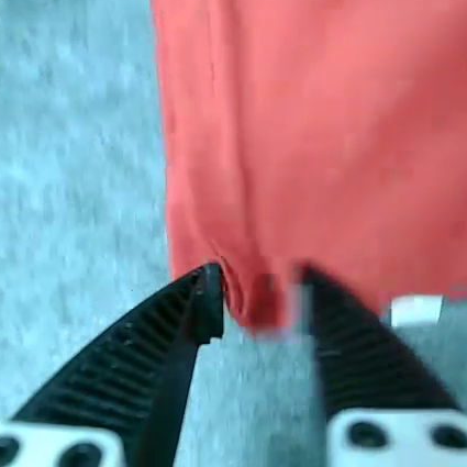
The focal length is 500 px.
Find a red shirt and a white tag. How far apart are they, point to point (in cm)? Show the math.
Red shirt: pixel (344, 104), depth ~ 15.2 cm
White tag: pixel (415, 311), depth ~ 15.7 cm
Offset across the image ~ 6.8 cm
Depth offset = 15.7 - 15.2 = 0.5 cm
Distance = sqrt(offset across the image**2 + depth offset**2) = sqrt(6.8**2 + 0.5**2) = 6.8 cm
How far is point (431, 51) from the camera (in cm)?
14.8
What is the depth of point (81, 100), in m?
0.151
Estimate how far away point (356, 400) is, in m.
0.082
